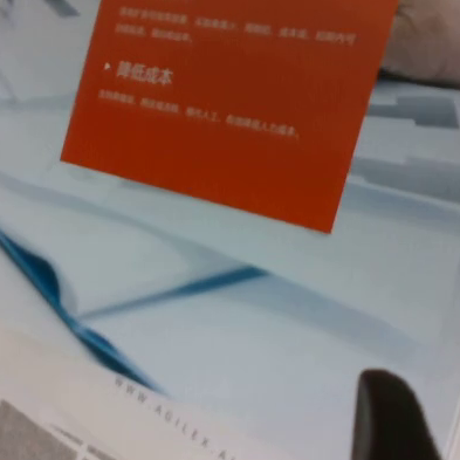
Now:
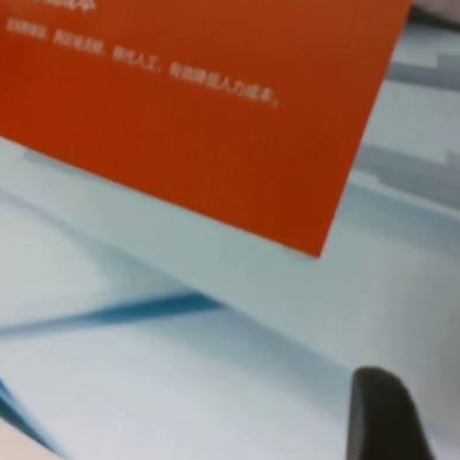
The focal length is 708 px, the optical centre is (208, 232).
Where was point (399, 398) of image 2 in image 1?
on the gripper
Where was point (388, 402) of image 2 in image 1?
on the gripper
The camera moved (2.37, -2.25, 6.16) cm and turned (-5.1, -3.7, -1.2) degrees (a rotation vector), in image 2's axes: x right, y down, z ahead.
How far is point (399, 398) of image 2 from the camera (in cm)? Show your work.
Match in image 1: it moves with the camera, so can't triangulate
Depth ~ 10.4 cm
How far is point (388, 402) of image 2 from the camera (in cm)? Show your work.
Match in image 1: it moves with the camera, so can't triangulate
Depth ~ 10.3 cm
